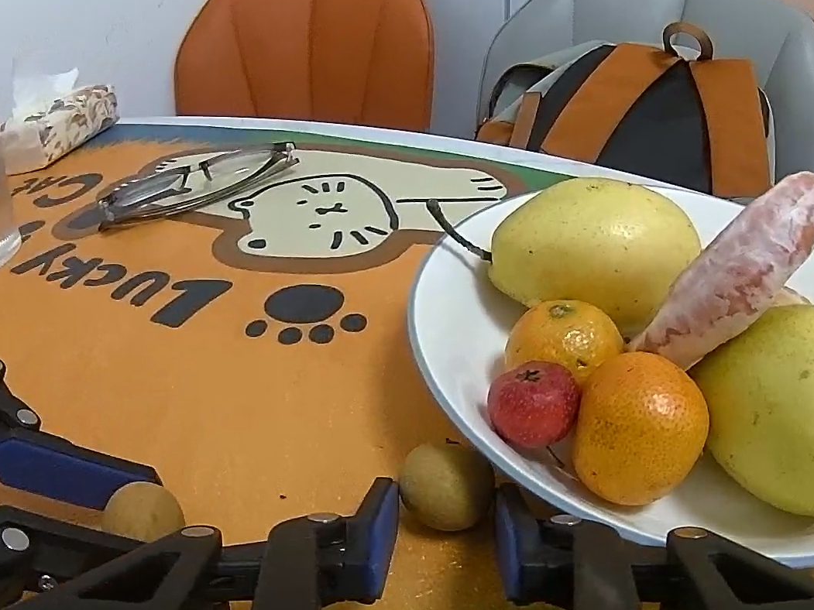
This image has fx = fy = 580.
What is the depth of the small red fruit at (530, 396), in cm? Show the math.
Real span ≈ 2.4 cm
Endpoints: (517, 367), (552, 444)
Span in pixels = sqrt((552 - 517)^2 + (444 - 367)^2) = 85 px
Depth = focal length * real span / span in pixels = 580 * 2.4 / 85 = 16.4 cm
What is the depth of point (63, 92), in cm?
50.0
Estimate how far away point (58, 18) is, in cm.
62.3
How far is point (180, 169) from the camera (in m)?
0.396
